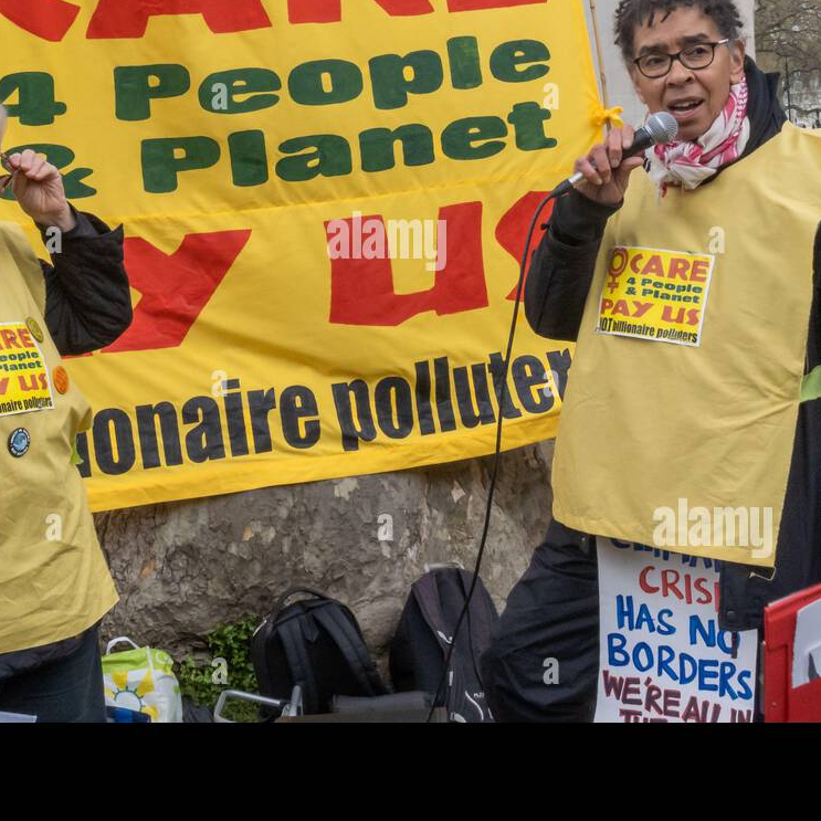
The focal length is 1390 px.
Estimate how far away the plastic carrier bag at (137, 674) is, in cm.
406.2
